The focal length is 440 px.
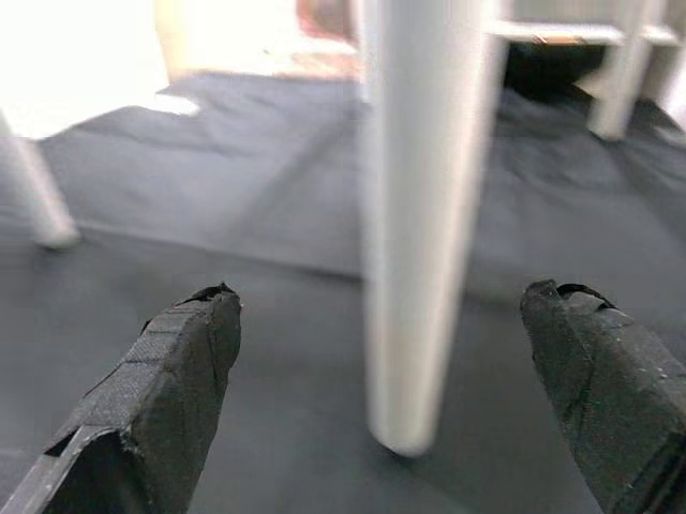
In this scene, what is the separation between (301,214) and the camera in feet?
1.300

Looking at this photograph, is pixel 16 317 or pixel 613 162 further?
pixel 613 162

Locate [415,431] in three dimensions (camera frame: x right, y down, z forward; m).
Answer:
(0.032, 0.080, 0.197)

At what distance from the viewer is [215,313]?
0.294 feet

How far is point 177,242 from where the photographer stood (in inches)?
14.07

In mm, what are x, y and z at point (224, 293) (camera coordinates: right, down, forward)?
(-27, 9, 98)

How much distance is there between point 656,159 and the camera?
1.621ft

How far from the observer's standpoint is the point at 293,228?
37.7cm

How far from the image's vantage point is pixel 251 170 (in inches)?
18.67

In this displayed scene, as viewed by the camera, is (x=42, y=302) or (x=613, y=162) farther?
(x=613, y=162)

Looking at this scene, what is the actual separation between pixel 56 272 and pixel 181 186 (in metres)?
0.154

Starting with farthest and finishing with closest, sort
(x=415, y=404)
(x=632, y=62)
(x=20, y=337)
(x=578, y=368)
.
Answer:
(x=632, y=62) > (x=20, y=337) > (x=415, y=404) > (x=578, y=368)

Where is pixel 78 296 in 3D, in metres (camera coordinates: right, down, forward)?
(-0.183, 0.029, 0.299)

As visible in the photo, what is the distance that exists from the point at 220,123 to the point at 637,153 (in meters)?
0.522

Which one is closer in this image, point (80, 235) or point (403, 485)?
point (403, 485)

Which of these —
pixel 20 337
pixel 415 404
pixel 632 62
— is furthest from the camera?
pixel 632 62

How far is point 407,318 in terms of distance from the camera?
15.9 cm

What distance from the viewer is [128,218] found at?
0.387m

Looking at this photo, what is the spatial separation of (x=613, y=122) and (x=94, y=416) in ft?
2.049

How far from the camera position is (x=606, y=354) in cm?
7.4

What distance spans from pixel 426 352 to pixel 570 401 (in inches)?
3.47

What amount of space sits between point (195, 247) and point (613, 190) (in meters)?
0.400
